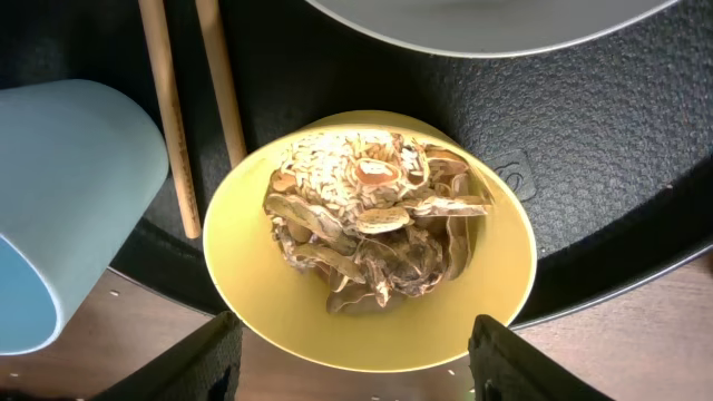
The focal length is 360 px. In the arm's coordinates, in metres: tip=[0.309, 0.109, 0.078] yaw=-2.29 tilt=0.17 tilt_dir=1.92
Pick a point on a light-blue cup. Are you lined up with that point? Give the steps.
Light-blue cup: pixel (82, 148)
Spot straight below the gripper: (366, 208)
Error right in the picture ≈ -0.093 m
Error up in the picture ≈ 0.030 m
Picture right, in the arm's axes = (cos(yaw), sin(yaw)) = (cos(-2.29), sin(-2.29)) = (-0.659, -0.752)
Picture up, in the arm's axes = (-sin(yaw), cos(yaw)) = (0.752, -0.659)
Move = error right · picture right + error up · picture up = -0.093 · (-0.659, -0.752) + 0.030 · (0.752, -0.659) = (0.084, 0.050) m
Target = tip + move = (0.309, 0.109) + (0.084, 0.050) = (0.393, 0.159) m
Length of the move = √(0.084² + 0.050²) = 0.098 m
Lined up (within 0.02 m)? 0.098 ≥ 0.02, so no
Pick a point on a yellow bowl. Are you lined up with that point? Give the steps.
Yellow bowl: pixel (409, 339)
Spot straight below the gripper: (366, 208)
Error right in the picture ≈ 0.023 m
Error up in the picture ≈ -0.064 m
Picture right, in the arm's axes = (cos(yaw), sin(yaw)) = (cos(-2.29), sin(-2.29)) = (-0.659, -0.752)
Picture up, in the arm's axes = (-sin(yaw), cos(yaw)) = (0.752, -0.659)
Move = error right · picture right + error up · picture up = 0.023 · (-0.659, -0.752) + (-0.064) · (0.752, -0.659) = (-0.063, 0.025) m
Target = tip + move = (0.309, 0.109) + (-0.063, 0.025) = (0.246, 0.134) m
Length of the move = √((-0.063)² + 0.025²) = 0.068 m
Lined up (within 0.02 m)? 0.068 ≥ 0.02, so no
